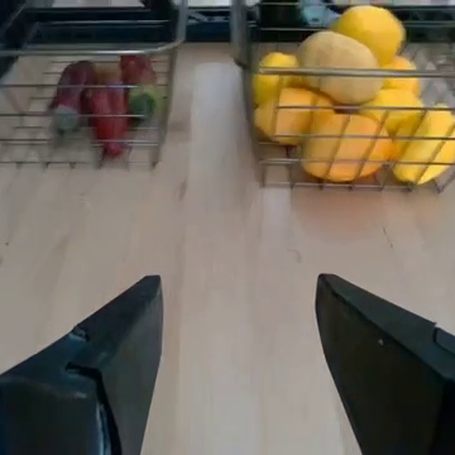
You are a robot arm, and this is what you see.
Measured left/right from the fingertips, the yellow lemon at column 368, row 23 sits 0.15 m right.
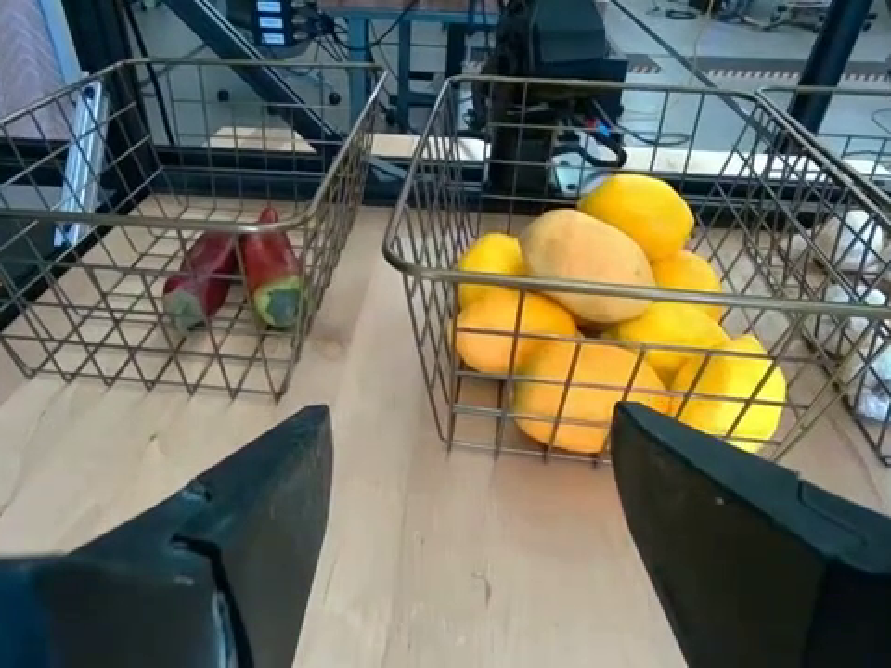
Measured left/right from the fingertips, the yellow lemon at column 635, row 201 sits 0.12 m right.
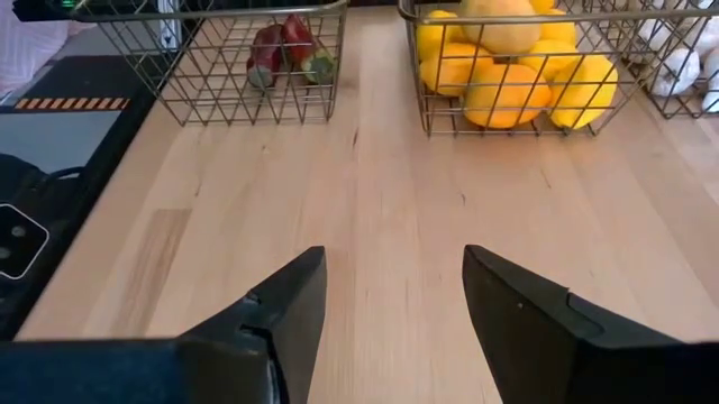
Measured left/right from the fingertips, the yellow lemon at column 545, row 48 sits 0.15 m right.
